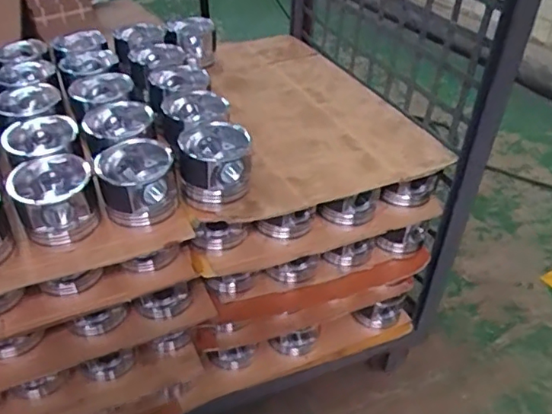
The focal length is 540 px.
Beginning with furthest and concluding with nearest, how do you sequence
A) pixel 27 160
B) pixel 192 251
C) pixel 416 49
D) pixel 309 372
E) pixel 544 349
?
pixel 544 349 > pixel 309 372 > pixel 416 49 > pixel 192 251 > pixel 27 160

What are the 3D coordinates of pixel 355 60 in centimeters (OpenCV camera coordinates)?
(17.8, -33.3, 124.4)

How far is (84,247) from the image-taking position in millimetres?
772

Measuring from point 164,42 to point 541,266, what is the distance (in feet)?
4.114

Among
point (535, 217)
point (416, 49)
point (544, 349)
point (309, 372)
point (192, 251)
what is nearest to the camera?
point (192, 251)

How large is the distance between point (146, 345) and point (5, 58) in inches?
24.65

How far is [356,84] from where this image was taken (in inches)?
49.28

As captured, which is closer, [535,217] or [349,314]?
[349,314]

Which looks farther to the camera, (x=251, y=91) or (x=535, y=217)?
(x=535, y=217)

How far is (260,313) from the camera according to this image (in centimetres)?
102.6

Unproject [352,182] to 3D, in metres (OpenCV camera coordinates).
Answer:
(0.130, -0.042, 0.926)

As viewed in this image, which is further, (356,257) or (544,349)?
(544,349)

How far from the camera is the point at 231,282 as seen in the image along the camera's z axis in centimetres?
97.1

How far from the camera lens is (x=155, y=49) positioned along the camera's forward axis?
1122 mm

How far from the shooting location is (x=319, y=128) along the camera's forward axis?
1.082 meters

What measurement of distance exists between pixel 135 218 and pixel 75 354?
10.79 inches

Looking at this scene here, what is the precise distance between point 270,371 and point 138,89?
0.634m

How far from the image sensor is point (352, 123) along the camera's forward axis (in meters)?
1.081

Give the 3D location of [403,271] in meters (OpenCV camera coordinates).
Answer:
(0.256, 0.131, 1.101)

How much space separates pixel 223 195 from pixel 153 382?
15.39 inches

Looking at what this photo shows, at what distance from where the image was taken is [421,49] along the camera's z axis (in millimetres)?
1035

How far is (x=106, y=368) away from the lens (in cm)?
93.1

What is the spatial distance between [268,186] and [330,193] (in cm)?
10.9
